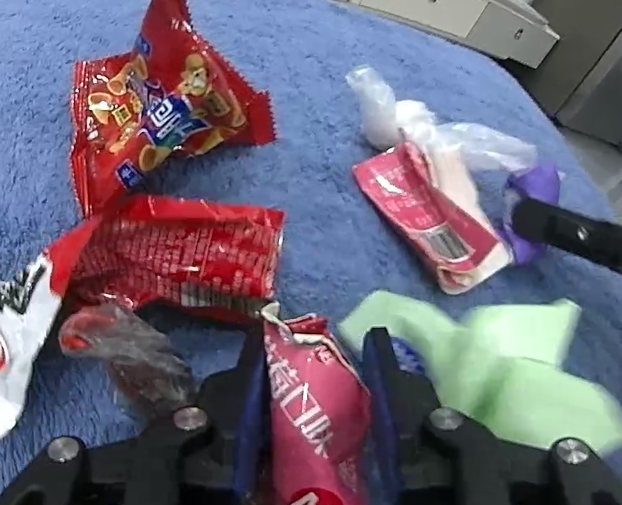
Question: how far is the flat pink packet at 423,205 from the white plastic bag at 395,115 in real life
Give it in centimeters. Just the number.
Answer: 4.8

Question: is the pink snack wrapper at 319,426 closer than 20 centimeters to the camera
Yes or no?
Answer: Yes.

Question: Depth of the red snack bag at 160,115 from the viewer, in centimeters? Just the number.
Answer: 12.9

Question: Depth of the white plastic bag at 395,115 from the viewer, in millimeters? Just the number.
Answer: 197

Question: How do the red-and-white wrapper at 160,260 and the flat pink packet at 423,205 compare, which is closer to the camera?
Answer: red-and-white wrapper

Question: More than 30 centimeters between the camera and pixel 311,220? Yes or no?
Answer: No.

